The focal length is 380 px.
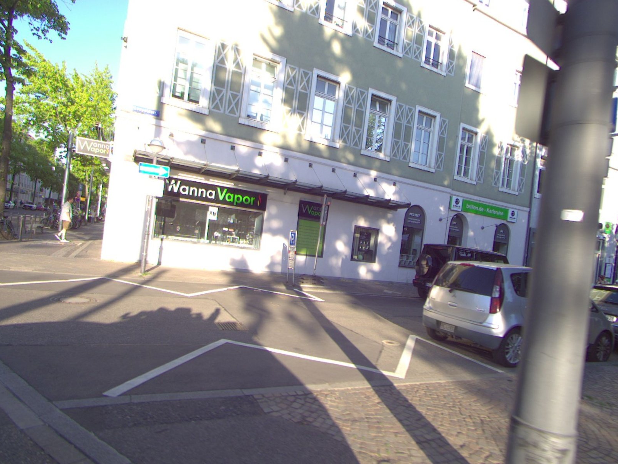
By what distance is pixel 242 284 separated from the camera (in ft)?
37.2

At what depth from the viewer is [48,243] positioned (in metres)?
15.2

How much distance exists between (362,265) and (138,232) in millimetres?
8876

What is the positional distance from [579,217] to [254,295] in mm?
8324

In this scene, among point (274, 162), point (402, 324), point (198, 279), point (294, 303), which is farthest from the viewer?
point (274, 162)

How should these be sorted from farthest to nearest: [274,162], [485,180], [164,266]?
[485,180] → [274,162] → [164,266]

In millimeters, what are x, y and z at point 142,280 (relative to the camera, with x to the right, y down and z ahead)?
(-4356, 1213, 9909)

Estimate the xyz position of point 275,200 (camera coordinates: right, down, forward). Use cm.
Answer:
(-128, -112, 1442)

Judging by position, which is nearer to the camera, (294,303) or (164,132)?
(294,303)

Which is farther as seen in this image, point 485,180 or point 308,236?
point 485,180

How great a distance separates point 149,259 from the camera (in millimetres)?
12566

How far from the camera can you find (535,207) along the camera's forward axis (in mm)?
21514

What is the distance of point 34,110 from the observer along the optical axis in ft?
99.4

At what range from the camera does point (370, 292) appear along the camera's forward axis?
1326 centimetres

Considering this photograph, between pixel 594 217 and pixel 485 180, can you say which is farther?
pixel 485 180

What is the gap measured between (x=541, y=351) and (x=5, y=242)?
16650 mm

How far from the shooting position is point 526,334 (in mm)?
6118

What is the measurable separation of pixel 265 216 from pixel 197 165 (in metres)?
3.01

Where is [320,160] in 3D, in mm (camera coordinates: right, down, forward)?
(447, -2702, 15158)

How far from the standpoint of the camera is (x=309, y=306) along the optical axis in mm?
9205

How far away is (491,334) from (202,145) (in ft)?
35.3

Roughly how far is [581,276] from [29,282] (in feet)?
30.1

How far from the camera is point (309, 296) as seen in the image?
415 inches
